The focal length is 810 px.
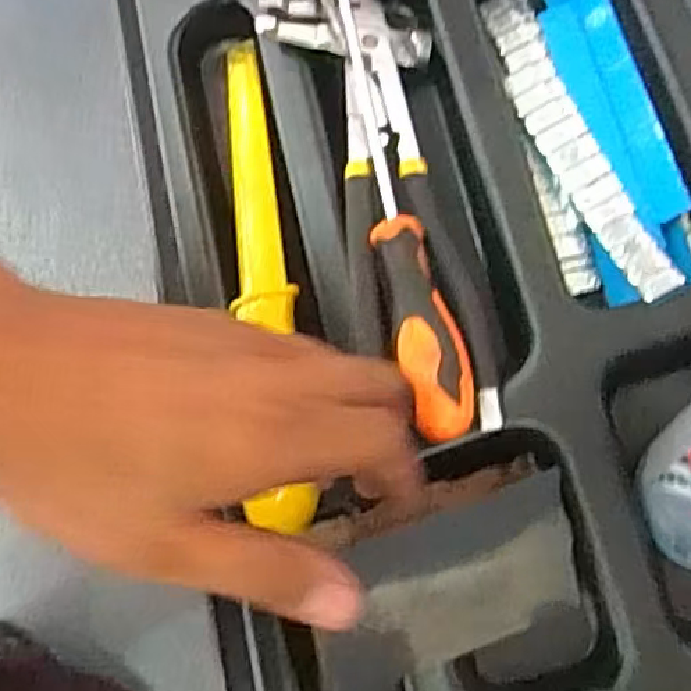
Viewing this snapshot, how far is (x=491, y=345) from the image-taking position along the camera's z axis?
15.14 inches

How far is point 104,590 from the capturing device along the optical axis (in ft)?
3.86

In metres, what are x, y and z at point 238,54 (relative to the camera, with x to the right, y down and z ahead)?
(-0.058, -0.159, 0.442)

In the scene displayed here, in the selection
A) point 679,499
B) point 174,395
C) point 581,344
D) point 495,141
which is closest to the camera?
point 174,395

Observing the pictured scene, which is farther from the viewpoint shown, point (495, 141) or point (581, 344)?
point (495, 141)

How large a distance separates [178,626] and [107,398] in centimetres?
99.9

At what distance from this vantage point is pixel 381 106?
1.270ft

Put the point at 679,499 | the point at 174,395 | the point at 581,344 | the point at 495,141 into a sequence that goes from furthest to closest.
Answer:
the point at 495,141, the point at 581,344, the point at 679,499, the point at 174,395

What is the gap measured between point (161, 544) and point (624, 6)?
32.6 cm

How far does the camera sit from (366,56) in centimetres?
39.6

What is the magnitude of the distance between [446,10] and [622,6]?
0.290 ft

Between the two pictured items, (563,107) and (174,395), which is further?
(563,107)

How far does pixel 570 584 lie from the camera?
1.155 feet

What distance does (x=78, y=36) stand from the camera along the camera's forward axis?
151.1 centimetres

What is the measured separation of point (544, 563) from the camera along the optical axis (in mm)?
342

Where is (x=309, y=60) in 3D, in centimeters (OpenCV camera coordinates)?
(-1.8, -14.5, 40.7)

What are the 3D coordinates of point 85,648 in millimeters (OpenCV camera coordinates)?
(-331, 388, 1139)

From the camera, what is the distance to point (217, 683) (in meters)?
1.12

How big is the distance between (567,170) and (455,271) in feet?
0.24

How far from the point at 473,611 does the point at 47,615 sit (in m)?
0.95

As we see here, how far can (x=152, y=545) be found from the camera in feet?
0.80

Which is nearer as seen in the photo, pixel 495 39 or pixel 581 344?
pixel 581 344

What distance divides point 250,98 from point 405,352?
0.636ft
